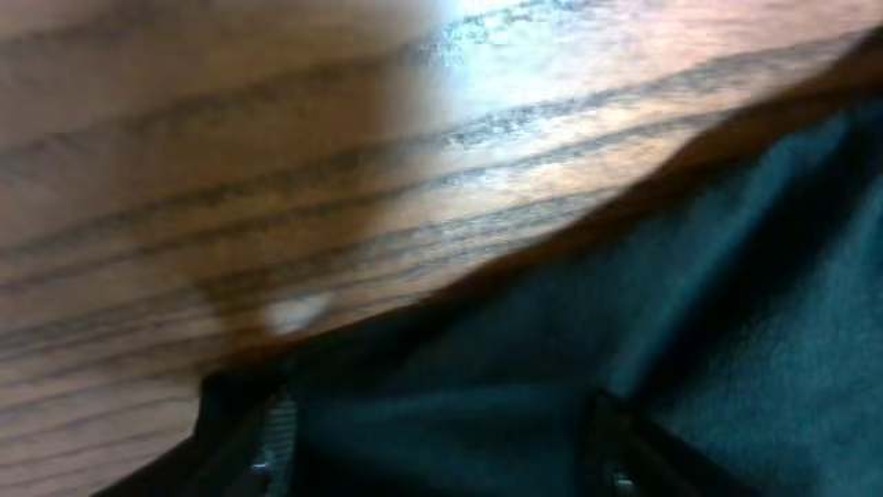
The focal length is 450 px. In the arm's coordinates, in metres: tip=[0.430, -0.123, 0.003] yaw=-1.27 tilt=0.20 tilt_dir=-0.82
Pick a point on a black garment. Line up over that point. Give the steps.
Black garment: at (709, 318)
Where the gripper would land: (438, 408)
Gap right in the image ≈ 0.058 m
Gap up in the image ≈ 0.019 m
Image right, in the arm's axes = (cos(yaw), sin(yaw)) = (cos(-1.27), sin(-1.27)) = (0.296, -0.955)
Image up, in the arm's axes = (-sin(yaw), cos(yaw)) = (0.955, 0.296)
Move = gap right · image right + gap up · image up = 0.058 · (0.296, -0.955) + 0.019 · (0.955, 0.296) = (0.035, -0.050) m
New position = tip + move = (0.430, -0.123) + (0.035, -0.050) = (0.465, -0.173) m
Length of the move = √(0.035² + (-0.050)²) = 0.061 m
Lined up to begin with (within 0.02 m)? 0.061 ≥ 0.02, so no
